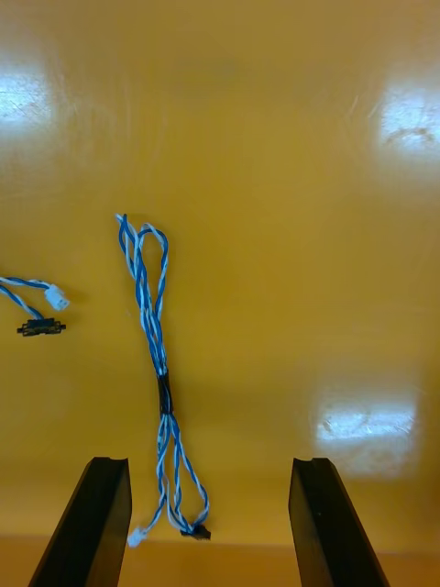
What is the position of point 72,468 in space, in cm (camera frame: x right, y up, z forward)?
(-6.1, -7.7, 15.7)

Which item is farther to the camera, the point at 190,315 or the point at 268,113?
the point at 190,315

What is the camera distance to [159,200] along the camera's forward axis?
117mm

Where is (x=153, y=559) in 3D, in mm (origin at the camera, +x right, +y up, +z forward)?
(-28, -127, 171)

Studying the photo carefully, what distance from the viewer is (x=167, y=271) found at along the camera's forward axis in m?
0.125

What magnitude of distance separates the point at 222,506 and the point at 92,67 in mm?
180

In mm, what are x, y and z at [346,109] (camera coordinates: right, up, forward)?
(40, 55, 108)

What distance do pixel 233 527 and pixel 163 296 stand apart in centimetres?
12.1

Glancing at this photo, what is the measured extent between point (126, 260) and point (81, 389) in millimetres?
58

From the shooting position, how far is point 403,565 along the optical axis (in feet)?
0.577

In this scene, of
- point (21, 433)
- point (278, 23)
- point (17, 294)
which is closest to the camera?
point (278, 23)

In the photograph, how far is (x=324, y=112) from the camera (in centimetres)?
10.8

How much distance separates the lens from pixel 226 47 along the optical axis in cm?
10.3

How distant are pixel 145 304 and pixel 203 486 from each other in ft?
0.300

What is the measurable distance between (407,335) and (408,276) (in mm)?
23

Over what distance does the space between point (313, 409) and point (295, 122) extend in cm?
10.7

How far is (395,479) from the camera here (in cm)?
16.1

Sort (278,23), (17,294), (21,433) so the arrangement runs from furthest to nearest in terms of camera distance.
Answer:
(21,433) → (17,294) → (278,23)

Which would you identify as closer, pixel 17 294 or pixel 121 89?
pixel 121 89

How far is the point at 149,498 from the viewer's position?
0.164m

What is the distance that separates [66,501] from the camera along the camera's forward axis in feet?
0.541

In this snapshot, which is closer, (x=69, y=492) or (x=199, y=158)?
(x=199, y=158)

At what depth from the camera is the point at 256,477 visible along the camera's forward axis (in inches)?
6.26
